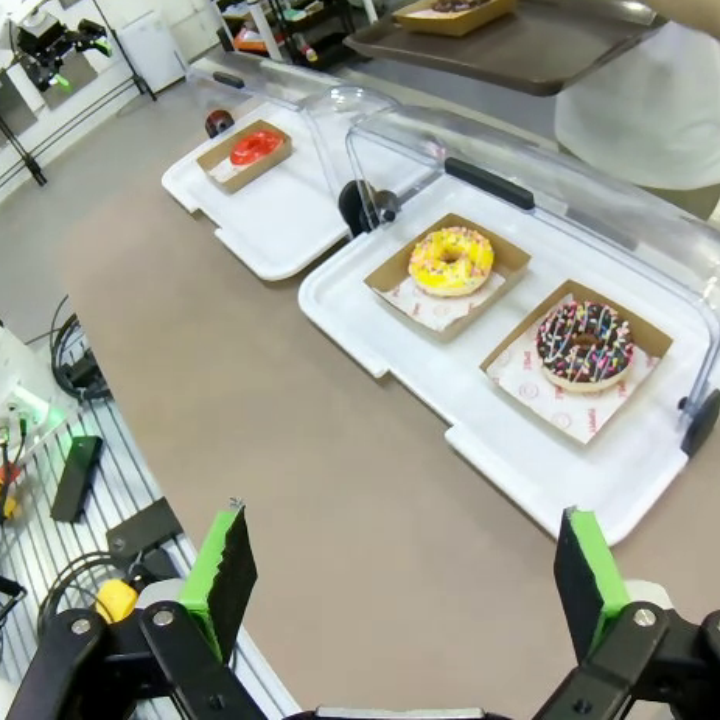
What 3D move in camera directions (left/right, up/down, forward/back) takes the white display tray located at x=615, y=478 to the position of the yellow donut located at x=453, y=260?
Left: 4.6 inches / up: 8.4 inches / forward: 7.2 inches
From the white display tray located at x=615, y=478, in which camera directions and by how much does the brown cardboard box located at x=445, y=24 lie? Left/right, up/down, forward/back please.
Left: 4.5 inches / up: 21.2 inches / forward: 7.6 inches
Is the 2 inches finger gap too small to fit the yellow donut located at x=453, y=260? (yes/no)
Yes
